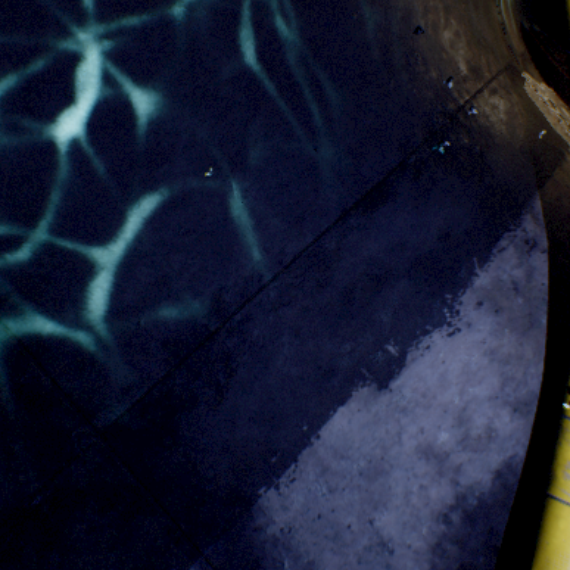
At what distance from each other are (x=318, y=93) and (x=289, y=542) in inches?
112

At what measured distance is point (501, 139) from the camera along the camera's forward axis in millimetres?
3605

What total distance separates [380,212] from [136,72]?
5.91 ft

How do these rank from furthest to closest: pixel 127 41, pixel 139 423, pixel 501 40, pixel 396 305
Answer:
pixel 501 40 → pixel 396 305 → pixel 139 423 → pixel 127 41

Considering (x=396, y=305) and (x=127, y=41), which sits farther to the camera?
(x=396, y=305)

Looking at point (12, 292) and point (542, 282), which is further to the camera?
point (542, 282)

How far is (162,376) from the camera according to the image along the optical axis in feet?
9.93

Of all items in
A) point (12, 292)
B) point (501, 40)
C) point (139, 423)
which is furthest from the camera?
point (501, 40)

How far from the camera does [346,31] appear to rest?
283 cm

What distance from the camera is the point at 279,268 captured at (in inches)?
125

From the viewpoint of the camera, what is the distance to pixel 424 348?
3323mm

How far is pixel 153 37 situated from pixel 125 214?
0.97 m

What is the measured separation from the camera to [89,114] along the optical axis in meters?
2.29

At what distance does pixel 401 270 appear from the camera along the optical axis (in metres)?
3.29

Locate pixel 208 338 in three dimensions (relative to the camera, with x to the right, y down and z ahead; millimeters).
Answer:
(-487, 321, 3082)

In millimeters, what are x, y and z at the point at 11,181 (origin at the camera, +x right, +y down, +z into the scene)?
(-1332, -511, 2261)

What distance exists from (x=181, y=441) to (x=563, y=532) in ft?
7.44

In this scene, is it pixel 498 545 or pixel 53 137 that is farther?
pixel 498 545

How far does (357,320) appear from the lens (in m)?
3.28

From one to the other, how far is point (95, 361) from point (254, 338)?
97 centimetres

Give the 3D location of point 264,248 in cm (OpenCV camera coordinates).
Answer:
(-13, -26, 312)

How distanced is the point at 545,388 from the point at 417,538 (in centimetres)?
133

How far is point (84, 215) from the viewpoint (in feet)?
8.39
